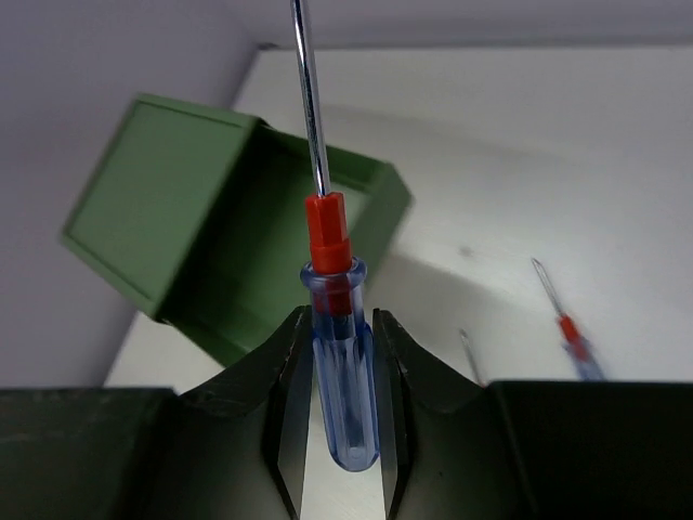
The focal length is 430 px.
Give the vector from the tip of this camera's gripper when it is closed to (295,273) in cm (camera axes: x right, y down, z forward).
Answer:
(-4.2, -0.7, 22.7)

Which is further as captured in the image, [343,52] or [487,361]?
[343,52]

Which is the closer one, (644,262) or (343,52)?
(644,262)

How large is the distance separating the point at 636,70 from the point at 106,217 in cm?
56.1

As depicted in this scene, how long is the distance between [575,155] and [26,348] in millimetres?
763

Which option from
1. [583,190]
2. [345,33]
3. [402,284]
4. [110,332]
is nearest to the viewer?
[583,190]

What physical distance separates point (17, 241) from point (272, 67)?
0.475 meters

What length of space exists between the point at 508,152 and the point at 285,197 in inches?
10.05

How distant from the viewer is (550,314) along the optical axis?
39.9 centimetres

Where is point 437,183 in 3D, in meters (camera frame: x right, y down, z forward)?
(0.112, -0.088, 0.503)

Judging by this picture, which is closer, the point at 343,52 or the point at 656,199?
the point at 656,199

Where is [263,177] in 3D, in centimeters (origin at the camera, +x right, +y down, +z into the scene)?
(-7.8, -8.0, 42.3)

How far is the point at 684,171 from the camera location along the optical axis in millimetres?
382

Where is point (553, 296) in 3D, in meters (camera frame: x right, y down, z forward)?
(0.200, 0.036, 0.402)

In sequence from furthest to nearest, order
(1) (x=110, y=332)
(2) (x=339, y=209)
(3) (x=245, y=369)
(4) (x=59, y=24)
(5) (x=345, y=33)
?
(1) (x=110, y=332) > (5) (x=345, y=33) > (4) (x=59, y=24) > (2) (x=339, y=209) > (3) (x=245, y=369)

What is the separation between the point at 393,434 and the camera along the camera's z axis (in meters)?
0.082

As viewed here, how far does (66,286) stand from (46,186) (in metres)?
0.152

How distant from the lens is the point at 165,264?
1.179 feet

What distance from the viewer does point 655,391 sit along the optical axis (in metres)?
0.033

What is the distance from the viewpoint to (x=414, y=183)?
52.0cm

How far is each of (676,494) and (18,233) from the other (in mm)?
714

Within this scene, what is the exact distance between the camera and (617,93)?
433mm

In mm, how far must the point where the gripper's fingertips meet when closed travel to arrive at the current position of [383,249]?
203

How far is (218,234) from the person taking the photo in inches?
16.86

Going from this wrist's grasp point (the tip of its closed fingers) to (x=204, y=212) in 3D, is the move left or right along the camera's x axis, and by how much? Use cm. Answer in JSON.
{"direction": "left", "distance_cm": 11.6}

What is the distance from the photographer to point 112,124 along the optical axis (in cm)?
62.7

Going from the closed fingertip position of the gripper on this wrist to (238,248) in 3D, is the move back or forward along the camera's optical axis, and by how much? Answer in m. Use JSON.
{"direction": "forward", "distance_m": 0.263}
